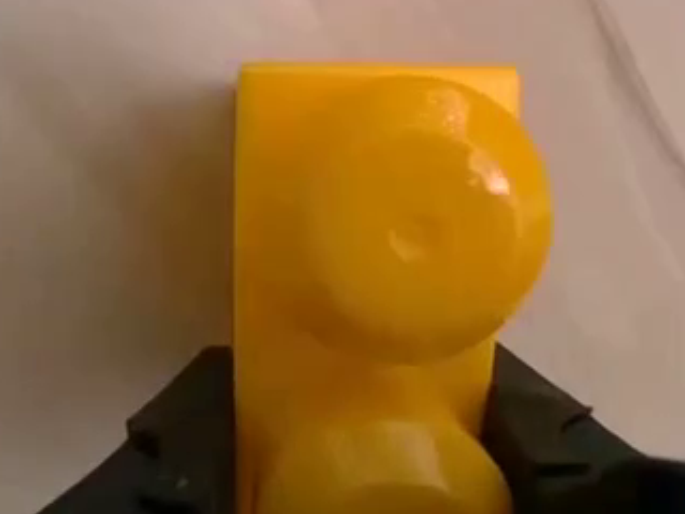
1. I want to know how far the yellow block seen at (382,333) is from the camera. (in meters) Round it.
about 0.07 meters
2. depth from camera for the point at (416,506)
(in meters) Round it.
about 0.07 meters
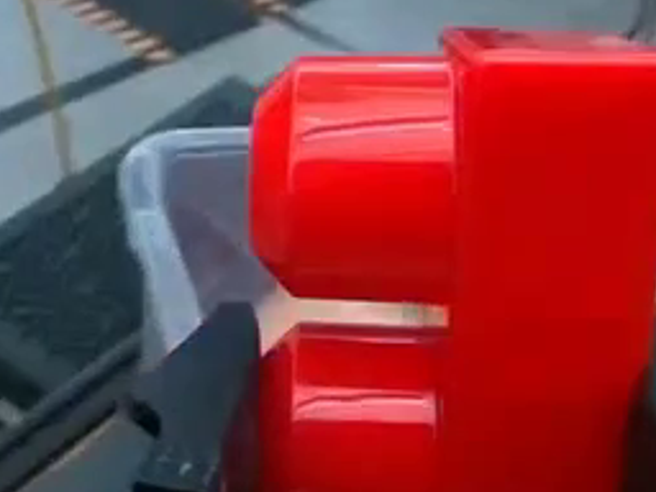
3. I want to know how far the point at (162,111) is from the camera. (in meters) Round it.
about 2.04 meters
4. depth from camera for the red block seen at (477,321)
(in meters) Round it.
about 0.08 meters
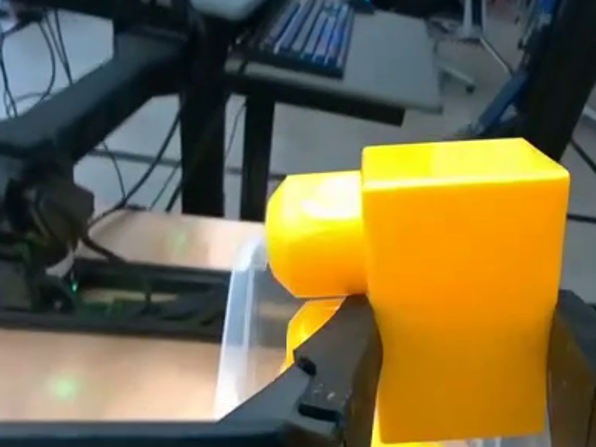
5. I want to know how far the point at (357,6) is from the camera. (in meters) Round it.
about 1.20 meters
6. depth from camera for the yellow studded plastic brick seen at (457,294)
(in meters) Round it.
about 0.09 meters
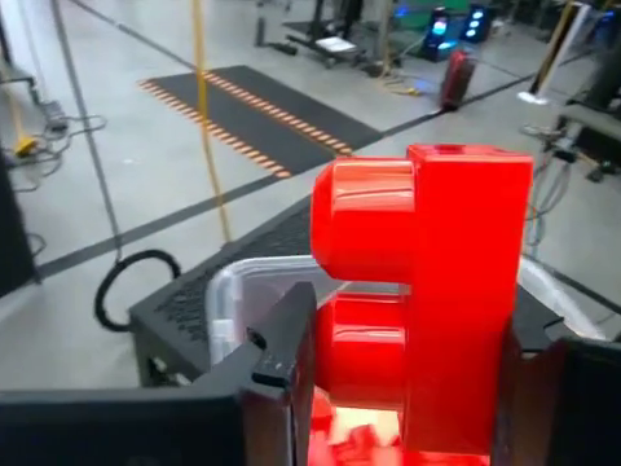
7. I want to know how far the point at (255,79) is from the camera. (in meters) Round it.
about 3.21 meters
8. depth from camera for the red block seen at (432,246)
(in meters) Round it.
about 0.08 meters
